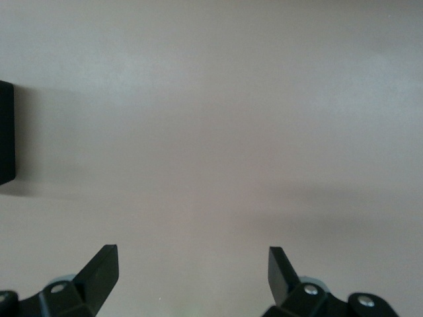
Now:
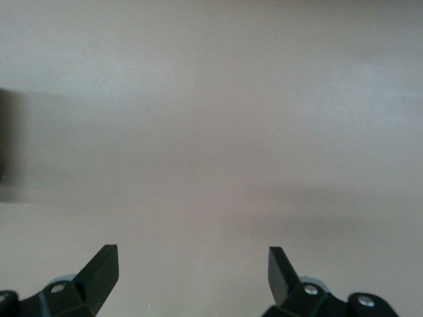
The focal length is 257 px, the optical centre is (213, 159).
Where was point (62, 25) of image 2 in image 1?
[74, 21]
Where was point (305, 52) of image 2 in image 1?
[316, 44]
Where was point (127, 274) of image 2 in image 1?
[138, 268]
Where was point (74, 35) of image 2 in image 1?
[85, 32]
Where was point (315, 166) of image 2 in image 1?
[327, 160]
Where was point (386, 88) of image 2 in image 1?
[401, 80]
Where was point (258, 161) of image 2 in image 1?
[269, 155]
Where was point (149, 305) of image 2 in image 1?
[159, 299]
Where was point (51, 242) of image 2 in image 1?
[64, 236]
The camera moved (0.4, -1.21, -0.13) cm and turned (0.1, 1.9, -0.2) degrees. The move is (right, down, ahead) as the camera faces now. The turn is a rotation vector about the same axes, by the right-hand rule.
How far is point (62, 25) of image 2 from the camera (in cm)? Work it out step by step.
In image 1: (74, 21)
Lens distortion: small
Without the rotation = (74, 21) rotated by (-0.1, -1.9, 0.2) degrees = (63, 18)
Parallax in y = 18 - 25 = -7 px, too small to triangulate
Depth: about 52.8 cm
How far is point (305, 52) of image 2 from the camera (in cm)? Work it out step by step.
In image 1: (316, 44)
Lens distortion: small
Without the rotation = (316, 44) rotated by (-0.1, -1.9, 0.2) degrees = (307, 46)
Parallax in y = 46 - 52 = -6 px, too small to triangulate
Depth: about 53.8 cm
